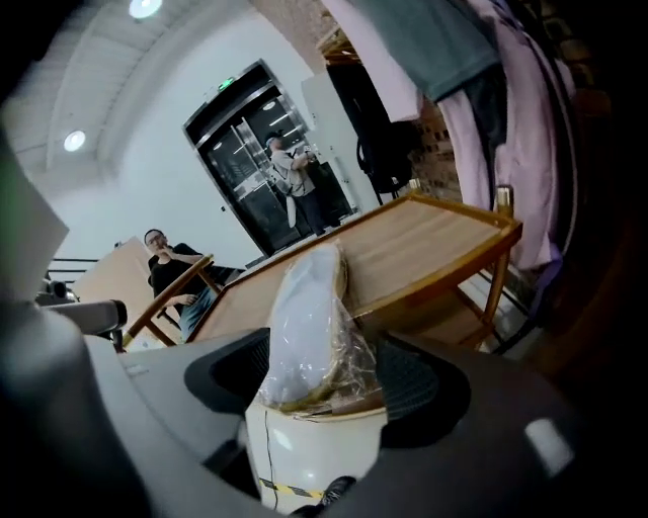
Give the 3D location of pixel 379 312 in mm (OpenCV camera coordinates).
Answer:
(52, 51, 128)

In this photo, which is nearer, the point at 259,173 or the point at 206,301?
the point at 206,301

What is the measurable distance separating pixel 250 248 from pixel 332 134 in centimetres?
254.0

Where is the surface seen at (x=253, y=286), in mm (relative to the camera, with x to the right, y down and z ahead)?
(-181, 83, 388)

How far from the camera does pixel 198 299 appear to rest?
100.0 centimetres

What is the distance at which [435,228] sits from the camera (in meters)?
0.201

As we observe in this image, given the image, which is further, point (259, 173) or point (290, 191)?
point (259, 173)

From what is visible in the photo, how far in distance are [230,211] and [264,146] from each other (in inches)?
53.91

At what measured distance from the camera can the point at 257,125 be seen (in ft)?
6.815

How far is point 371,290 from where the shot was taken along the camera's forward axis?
0.566ft

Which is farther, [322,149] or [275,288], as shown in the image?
[322,149]

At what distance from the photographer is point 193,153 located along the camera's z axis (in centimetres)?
204.4

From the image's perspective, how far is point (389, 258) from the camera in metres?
0.207

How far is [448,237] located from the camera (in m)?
0.172

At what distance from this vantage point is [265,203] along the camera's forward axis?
107.78 inches

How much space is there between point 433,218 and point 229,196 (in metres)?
3.309

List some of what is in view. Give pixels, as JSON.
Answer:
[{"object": "slipper", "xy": [303, 303]}]

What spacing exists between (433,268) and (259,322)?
0.269 meters
